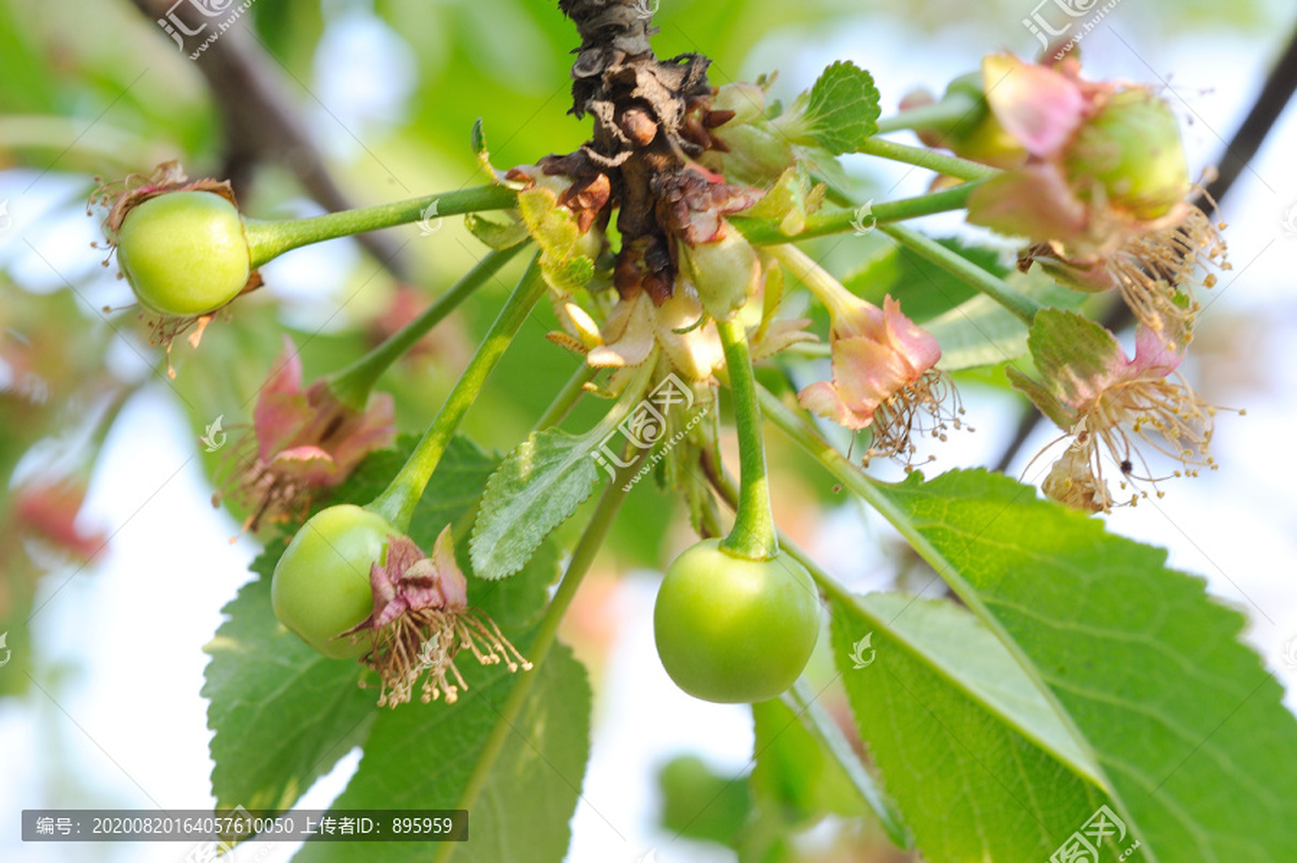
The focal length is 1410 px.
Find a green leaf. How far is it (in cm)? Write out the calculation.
Position in the image: (303, 685)
Opposite edges: (214, 794), (482, 454)
Apparent size = √((482 − 214)² + (794 − 454)²) = 433 px
Real size ≈ 2.7 cm
Depth = focal length × real size ÷ apparent size = 1410 × 2.7 ÷ 433 = 8.8 cm
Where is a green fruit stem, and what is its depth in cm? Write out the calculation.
Position in the image: (458, 402)
Opposite edges: (386, 517), (539, 264)
Apparent size = √((539 − 386)² + (517 − 264)²) = 296 px
Real size ≈ 1.6 cm
Depth = focal length × real size ÷ apparent size = 1410 × 1.6 ÷ 296 = 7.6 cm
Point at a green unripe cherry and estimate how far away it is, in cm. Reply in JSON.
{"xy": [735, 624], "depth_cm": 6.9}
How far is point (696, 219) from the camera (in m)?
0.075
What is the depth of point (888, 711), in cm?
8.6
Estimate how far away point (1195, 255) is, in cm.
7.7
